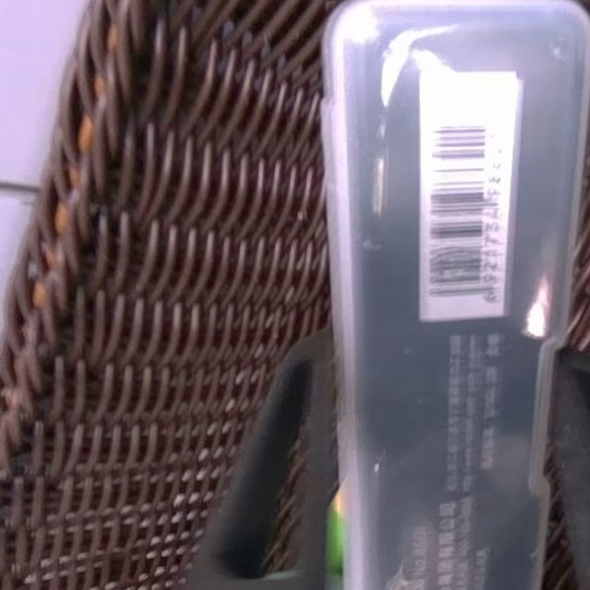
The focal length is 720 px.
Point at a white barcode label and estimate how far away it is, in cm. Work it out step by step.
Pixel: (469, 99)
Endpoints: (468, 319), (470, 73)
Span in pixels = √((470 − 468)² + (319 − 73)²) = 246 px
Physical span ≈ 4.1 cm
Distance = focal length × physical span / span in pixels = 720 × 4.1 / 246 = 12.0 cm
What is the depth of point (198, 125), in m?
0.169
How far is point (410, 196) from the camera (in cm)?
12.1
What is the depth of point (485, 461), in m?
0.143
